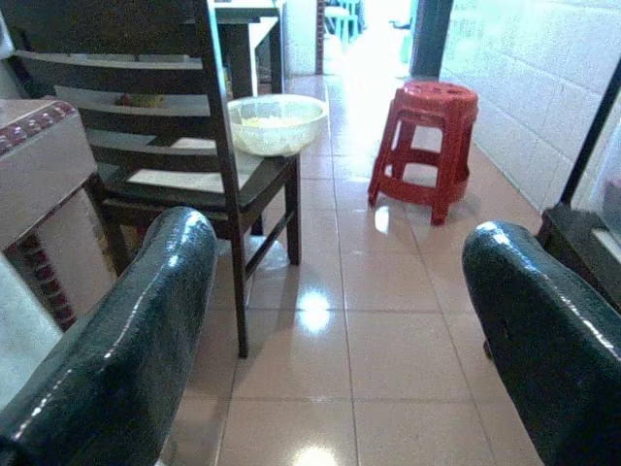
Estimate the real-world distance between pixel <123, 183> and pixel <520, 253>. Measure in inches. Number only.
34.1
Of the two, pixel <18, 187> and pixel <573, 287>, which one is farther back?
pixel <18, 187>
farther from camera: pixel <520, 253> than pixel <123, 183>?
No.
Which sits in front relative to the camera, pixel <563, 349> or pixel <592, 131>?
pixel <563, 349>
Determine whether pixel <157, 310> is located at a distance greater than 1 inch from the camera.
Yes.
